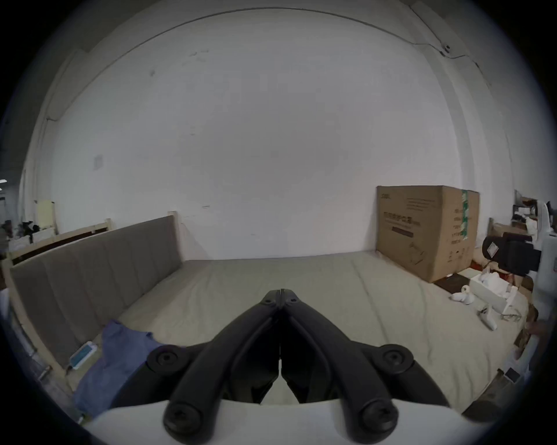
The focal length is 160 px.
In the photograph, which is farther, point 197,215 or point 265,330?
point 197,215

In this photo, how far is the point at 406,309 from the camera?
1.491 ft

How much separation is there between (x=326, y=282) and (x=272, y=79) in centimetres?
139.3

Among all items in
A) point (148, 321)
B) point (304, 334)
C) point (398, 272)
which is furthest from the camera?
point (398, 272)

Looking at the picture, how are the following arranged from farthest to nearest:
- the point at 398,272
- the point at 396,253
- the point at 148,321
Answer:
the point at 396,253, the point at 398,272, the point at 148,321

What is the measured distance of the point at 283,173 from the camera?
1.057 m

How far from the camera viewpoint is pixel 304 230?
1.125 metres

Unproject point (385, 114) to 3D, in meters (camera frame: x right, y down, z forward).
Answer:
(0.868, -0.890, 0.962)

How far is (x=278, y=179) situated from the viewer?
106.4 cm

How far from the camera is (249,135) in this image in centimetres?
100.2

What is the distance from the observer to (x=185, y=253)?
113.3cm

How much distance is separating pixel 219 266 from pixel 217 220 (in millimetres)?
314

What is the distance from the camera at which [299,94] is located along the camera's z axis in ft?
3.109

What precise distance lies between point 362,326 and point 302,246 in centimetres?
73.7

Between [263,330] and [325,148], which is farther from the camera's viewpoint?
[325,148]

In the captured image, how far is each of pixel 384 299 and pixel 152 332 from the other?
3.013 feet

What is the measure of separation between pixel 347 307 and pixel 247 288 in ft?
1.515

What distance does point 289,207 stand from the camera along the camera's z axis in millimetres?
1097

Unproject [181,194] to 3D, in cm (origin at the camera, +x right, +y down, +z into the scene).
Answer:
(-70.4, -20.7, 105.6)

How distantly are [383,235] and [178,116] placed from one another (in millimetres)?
1795

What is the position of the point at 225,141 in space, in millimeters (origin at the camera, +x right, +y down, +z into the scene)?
(-365, -557, 1003)

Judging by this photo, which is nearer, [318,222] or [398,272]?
[398,272]

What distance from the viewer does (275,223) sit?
3.652 ft
